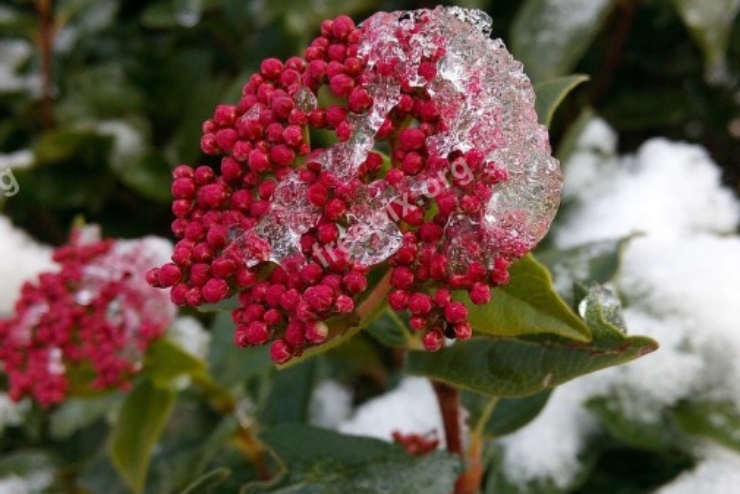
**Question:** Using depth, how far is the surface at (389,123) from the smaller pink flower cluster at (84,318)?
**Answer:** 7.8 centimeters

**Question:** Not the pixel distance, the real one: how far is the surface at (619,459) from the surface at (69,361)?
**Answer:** 10.5 centimeters

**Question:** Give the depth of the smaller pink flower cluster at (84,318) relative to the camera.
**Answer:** 21.7 centimeters

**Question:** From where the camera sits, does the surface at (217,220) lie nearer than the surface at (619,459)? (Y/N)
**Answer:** Y

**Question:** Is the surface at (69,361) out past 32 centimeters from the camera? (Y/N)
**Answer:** N

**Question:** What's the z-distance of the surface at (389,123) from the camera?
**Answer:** 16.8 centimeters

